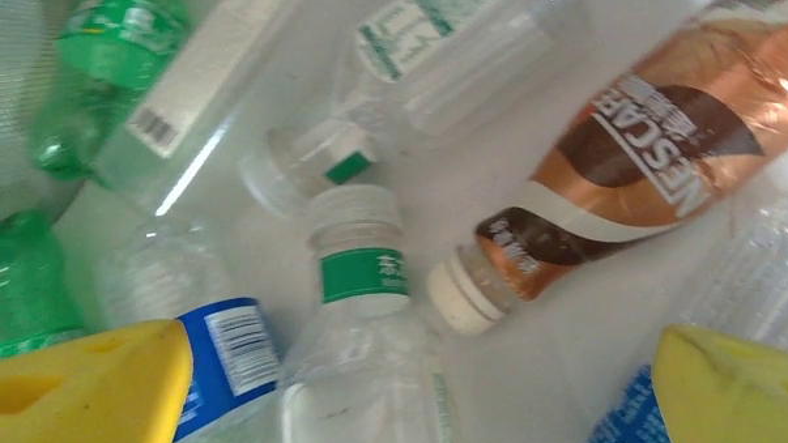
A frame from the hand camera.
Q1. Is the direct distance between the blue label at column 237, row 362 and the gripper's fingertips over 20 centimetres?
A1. Nope.

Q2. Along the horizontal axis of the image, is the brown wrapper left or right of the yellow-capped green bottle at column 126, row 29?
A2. right

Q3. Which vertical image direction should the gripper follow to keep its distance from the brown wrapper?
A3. down

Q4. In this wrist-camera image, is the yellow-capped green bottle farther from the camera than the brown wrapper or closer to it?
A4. farther

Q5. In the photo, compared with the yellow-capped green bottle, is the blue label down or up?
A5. down

